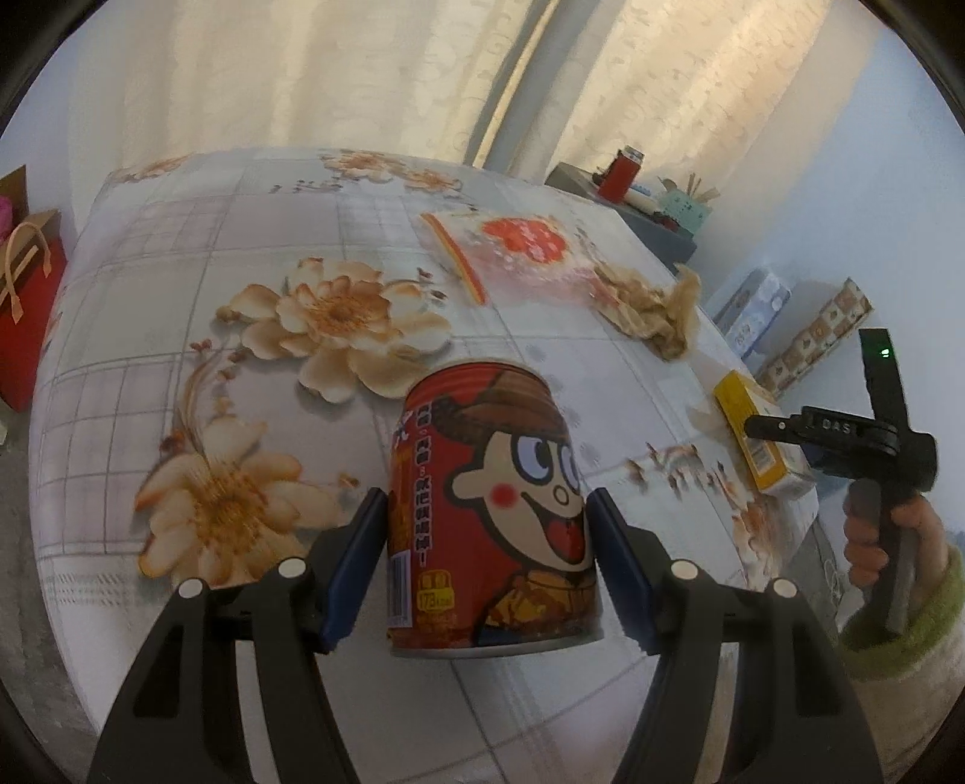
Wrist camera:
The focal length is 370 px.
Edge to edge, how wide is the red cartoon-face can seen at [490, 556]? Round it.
Approximately 5 cm.
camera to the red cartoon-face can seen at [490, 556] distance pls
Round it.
Approximately 8 cm.
